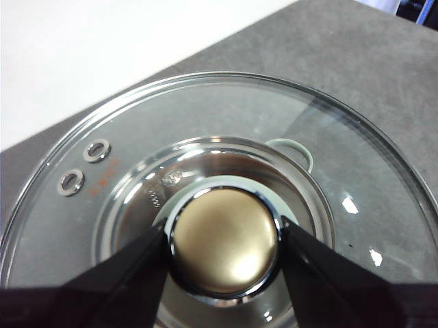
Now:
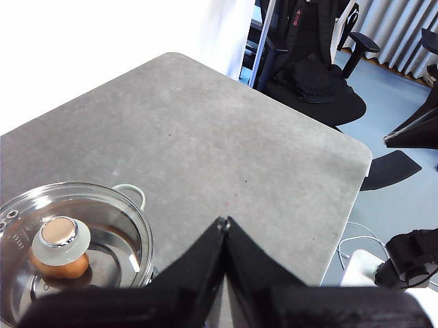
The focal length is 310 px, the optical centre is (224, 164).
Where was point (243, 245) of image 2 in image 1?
on the gripper
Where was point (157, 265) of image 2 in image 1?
hidden
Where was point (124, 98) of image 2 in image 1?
[266, 45]
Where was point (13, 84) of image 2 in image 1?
[153, 22]
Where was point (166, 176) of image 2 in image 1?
[320, 139]
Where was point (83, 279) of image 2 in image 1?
hidden
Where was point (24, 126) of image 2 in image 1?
[161, 75]
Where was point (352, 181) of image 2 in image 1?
out of view
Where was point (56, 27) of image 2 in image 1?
out of view
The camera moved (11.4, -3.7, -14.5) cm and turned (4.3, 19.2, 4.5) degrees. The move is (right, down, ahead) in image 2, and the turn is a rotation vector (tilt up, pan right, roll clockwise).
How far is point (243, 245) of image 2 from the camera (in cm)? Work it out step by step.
Same point in image 1: it moves with the camera, so can't triangulate
Depth ≈ 10.1 cm
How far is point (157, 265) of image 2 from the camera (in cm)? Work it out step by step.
Same point in image 1: hidden, so can't triangulate
Depth ≈ 58.5 cm
